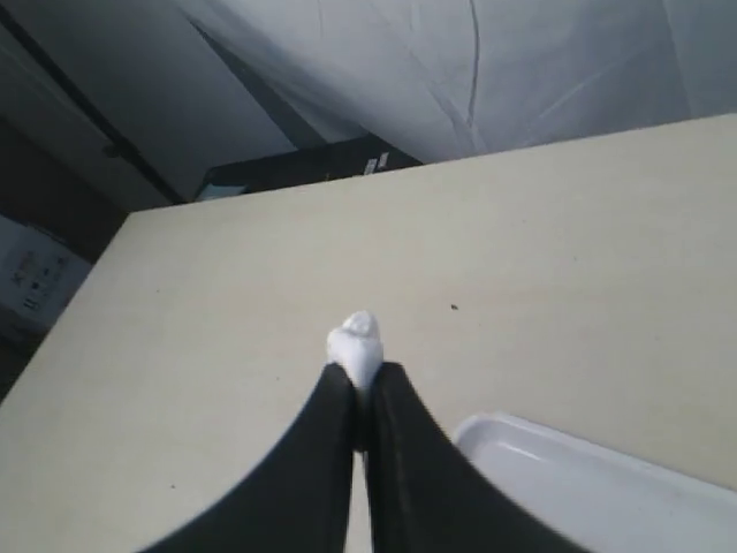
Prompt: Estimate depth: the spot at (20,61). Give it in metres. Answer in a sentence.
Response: Its depth is about 1.525 m.

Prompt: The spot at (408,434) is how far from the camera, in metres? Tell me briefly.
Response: 0.087 m.

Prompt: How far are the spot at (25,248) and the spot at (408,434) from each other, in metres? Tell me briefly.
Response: About 1.723 m, straight-line.

